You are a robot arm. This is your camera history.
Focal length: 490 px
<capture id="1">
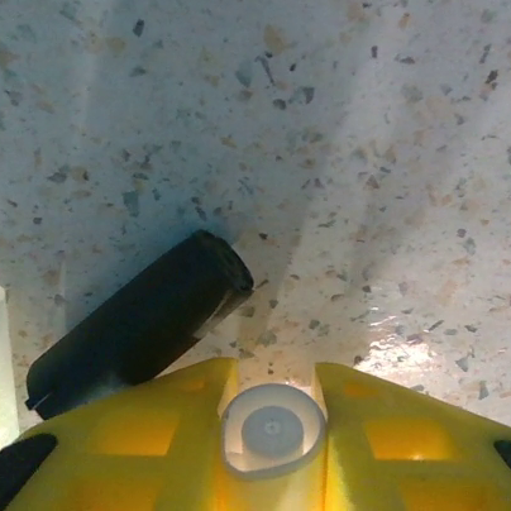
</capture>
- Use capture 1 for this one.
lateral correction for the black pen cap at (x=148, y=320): left
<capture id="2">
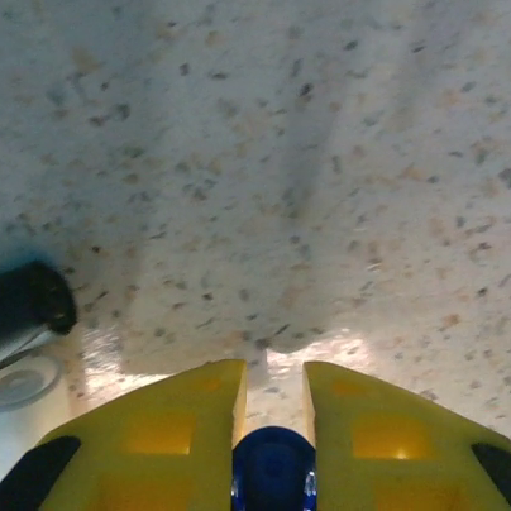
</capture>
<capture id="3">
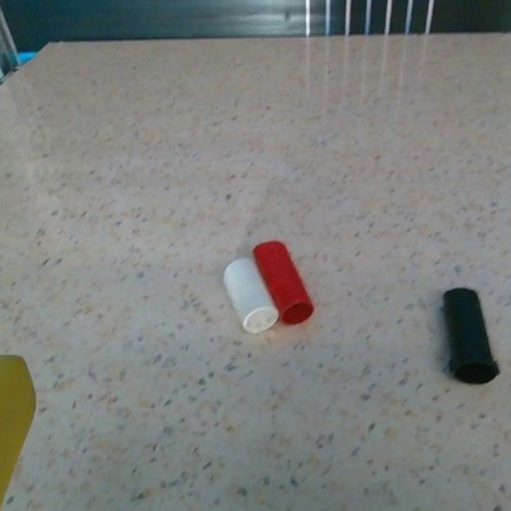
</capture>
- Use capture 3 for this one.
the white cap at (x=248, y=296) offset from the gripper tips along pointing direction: 10.0 cm
